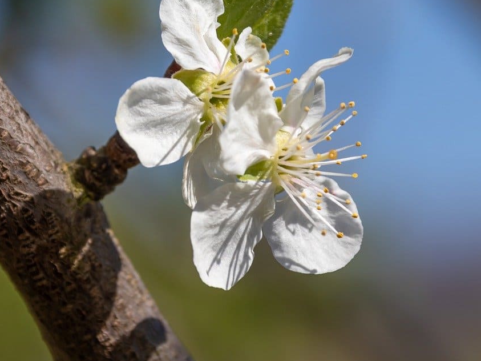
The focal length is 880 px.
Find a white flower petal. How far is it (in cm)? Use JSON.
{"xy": [249, 123], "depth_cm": 9.5}
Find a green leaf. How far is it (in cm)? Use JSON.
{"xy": [277, 9], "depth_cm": 10.6}
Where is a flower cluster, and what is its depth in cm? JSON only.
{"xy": [242, 144], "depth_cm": 9.6}
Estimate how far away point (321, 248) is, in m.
0.11
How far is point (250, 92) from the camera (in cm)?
9.4
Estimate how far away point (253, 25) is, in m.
0.11
